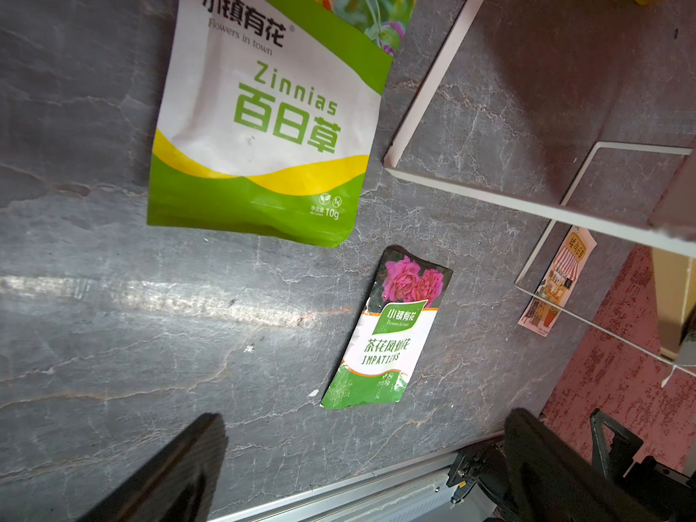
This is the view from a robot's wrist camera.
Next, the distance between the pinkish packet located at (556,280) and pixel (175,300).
Best guess: 0.511 m.
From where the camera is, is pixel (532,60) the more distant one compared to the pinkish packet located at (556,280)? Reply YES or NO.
NO
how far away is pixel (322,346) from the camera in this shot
About 0.243 m from the camera.
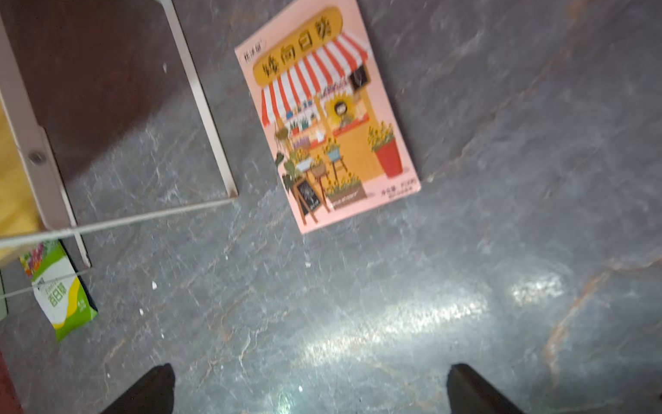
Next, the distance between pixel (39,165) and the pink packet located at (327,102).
Best guess: 0.195 m.
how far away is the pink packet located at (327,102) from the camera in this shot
About 0.249 m from the camera.
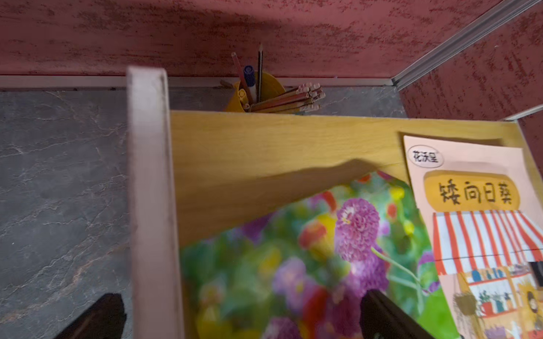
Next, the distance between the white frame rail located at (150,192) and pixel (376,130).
Best guess: 0.128 m.
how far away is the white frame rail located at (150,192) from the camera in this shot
About 0.066 m from the camera.
